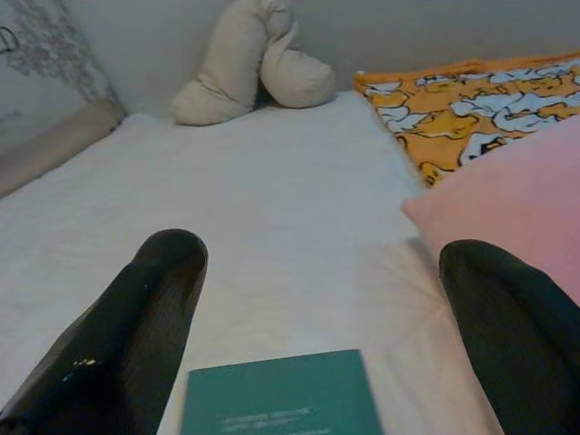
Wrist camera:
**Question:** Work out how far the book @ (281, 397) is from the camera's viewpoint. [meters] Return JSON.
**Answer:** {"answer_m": 0.291}

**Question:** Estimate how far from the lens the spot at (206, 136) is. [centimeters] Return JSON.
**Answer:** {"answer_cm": 91.5}

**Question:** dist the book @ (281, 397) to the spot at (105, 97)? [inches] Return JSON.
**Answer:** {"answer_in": 47.1}

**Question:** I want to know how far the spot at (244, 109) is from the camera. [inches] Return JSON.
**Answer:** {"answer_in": 41.6}

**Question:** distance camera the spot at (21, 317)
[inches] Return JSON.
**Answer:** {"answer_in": 16.8}

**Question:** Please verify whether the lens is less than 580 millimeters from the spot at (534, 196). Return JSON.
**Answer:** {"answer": true}

